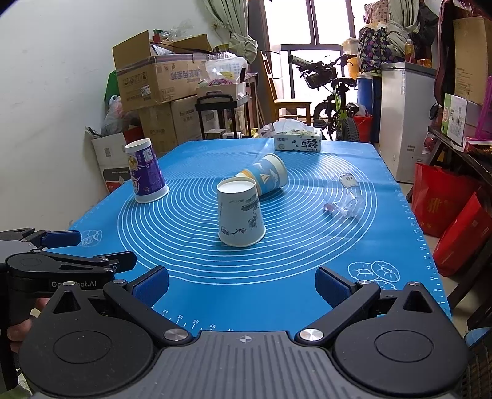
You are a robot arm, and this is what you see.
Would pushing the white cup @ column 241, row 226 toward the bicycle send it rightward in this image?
Yes
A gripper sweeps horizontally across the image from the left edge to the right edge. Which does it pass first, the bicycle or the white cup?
The white cup
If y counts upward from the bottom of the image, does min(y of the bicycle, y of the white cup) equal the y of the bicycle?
No
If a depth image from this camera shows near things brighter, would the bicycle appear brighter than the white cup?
No
